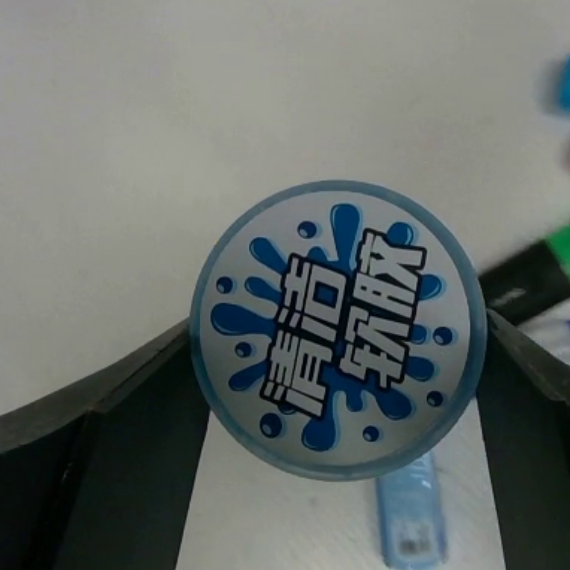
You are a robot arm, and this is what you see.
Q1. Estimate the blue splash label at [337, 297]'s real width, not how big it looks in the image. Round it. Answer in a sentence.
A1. The estimated width of the blue splash label at [337, 297] is 6 cm.

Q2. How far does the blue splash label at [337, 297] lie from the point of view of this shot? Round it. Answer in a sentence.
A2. The blue splash label at [337, 297] has a depth from the camera of 12 cm.

